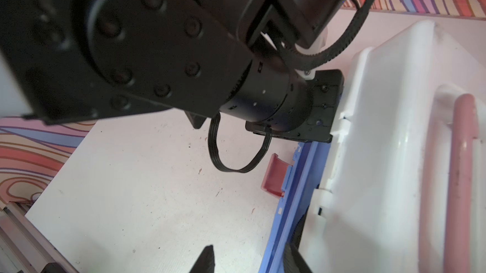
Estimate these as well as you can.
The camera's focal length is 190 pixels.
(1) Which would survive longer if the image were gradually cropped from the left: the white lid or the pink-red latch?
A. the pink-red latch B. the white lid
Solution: B. the white lid
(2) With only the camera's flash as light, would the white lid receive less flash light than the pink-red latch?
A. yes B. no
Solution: B. no
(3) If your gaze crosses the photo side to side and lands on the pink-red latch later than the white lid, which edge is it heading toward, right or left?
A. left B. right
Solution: A. left
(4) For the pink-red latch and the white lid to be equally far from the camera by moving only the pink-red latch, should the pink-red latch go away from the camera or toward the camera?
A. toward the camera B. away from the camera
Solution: A. toward the camera
